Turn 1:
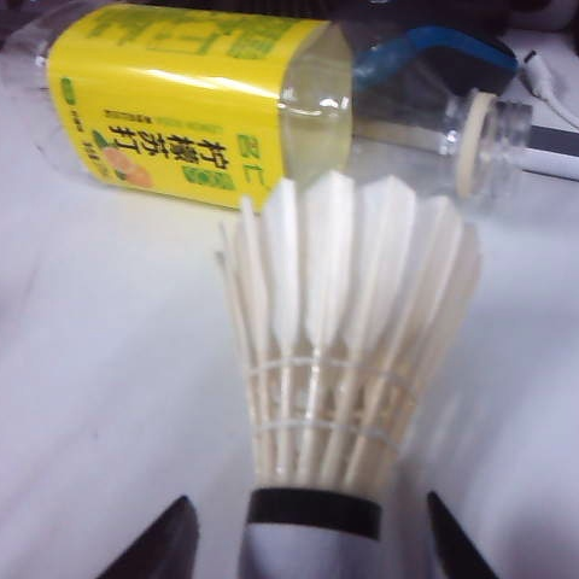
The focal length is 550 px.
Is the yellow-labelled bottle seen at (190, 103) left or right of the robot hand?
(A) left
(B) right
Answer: (A) left
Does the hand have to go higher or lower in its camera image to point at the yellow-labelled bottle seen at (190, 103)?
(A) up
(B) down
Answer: (A) up
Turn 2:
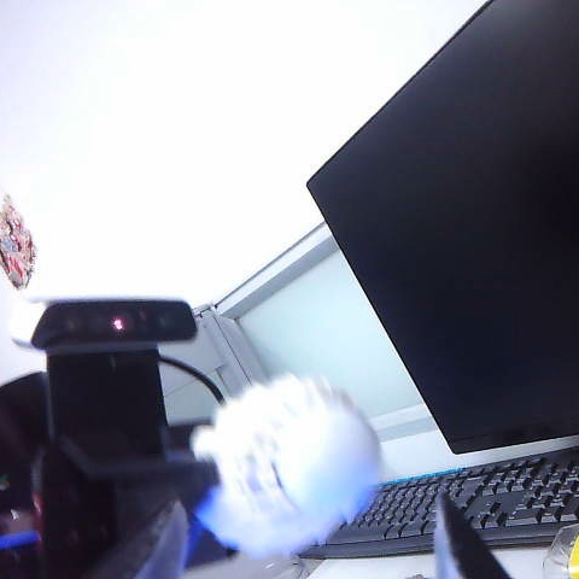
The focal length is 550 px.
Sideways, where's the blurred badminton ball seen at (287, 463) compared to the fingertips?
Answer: Left 1.6cm.
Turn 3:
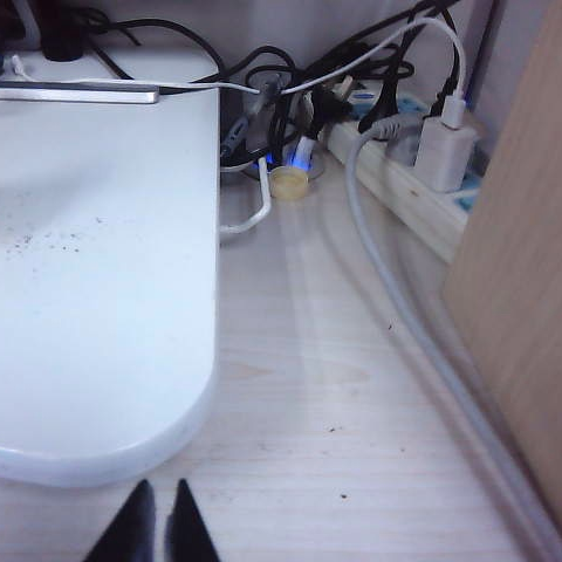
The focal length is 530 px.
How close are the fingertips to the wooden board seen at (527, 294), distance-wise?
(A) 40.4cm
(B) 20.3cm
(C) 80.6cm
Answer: (B) 20.3cm
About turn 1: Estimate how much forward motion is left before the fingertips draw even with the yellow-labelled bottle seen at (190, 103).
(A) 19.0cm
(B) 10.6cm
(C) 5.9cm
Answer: (B) 10.6cm
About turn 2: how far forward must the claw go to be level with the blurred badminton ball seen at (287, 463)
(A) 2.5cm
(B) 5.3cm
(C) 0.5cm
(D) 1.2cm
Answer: (B) 5.3cm
